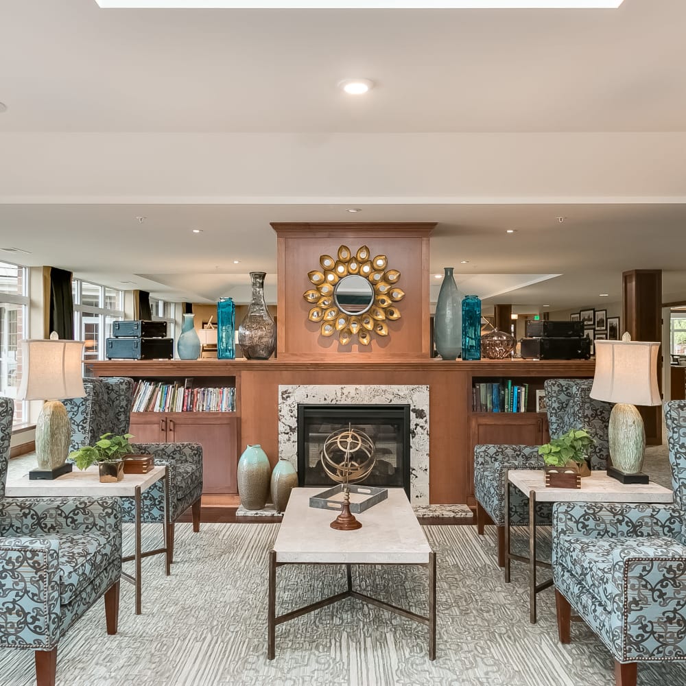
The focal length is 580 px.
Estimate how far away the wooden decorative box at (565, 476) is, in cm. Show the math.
Edges: (544, 477), (581, 478)
Actual size ≈ 17.7 cm
Size in the image = √((581 − 544)² + (478 − 477)²) = 37 px
Depth = focal length × actual size / size in the image = 580 × 17.7 / 37 = 277.5 cm
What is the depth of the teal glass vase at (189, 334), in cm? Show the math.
Edges: (188, 313), (188, 360)
Actual size ≈ 39.9 cm
Size in the image = 360 − 313 = 47 px
Depth = focal length × actual size / size in the image = 580 × 39.9 / 47 = 492.4 cm
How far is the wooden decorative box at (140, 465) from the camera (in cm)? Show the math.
Edges: (123, 464), (154, 464)
Actual size ≈ 16.4 cm
Size in the image = 154 − 123 = 31 px
Depth = focal length × actual size / size in the image = 580 × 16.4 / 31 = 306.8 cm
